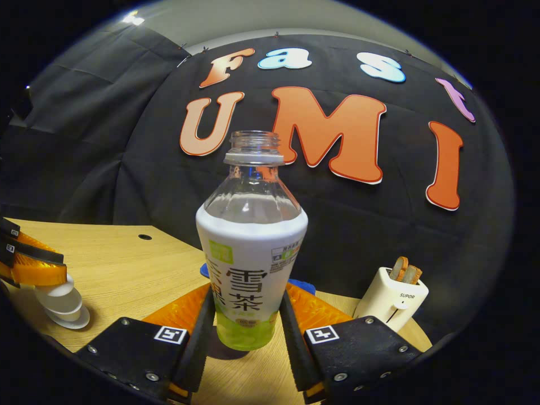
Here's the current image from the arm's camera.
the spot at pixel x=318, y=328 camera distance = 7 centimetres.
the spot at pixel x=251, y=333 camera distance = 11 centimetres.
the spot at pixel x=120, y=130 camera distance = 63 centimetres.
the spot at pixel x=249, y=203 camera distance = 8 centimetres.
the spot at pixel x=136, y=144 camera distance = 71 centimetres.
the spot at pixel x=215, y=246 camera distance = 8 centimetres.
